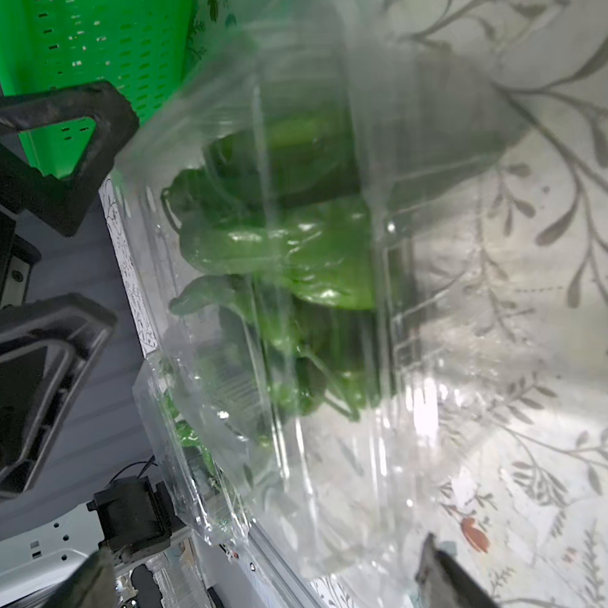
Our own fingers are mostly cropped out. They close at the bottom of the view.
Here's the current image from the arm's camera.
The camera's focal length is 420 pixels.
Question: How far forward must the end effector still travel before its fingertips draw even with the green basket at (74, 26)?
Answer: Approx. 17.5 centimeters.

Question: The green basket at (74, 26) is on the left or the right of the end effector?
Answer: Left.

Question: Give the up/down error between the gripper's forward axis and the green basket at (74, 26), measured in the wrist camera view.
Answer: 12.2 centimeters up.

